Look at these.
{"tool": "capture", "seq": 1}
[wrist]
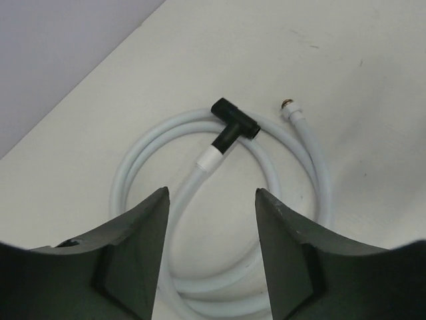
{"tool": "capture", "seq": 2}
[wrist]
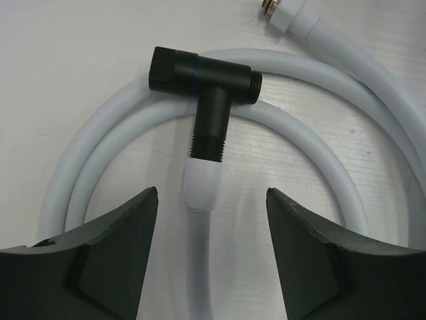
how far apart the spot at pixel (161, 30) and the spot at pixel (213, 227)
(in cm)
I'd say 14.4 centimetres.
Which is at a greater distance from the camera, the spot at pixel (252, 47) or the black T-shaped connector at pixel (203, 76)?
The farther one is the spot at pixel (252, 47).
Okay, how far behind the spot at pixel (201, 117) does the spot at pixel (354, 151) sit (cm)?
My estimate is 2.5 centimetres.
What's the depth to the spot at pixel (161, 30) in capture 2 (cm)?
18.4 centimetres from the camera.
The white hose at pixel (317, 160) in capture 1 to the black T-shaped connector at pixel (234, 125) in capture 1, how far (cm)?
Roughly 10.9 centimetres in a straight line.
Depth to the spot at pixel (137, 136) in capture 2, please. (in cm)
Close to 18.4 centimetres.
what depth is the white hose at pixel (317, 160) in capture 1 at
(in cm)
It's 31.2 centimetres away.
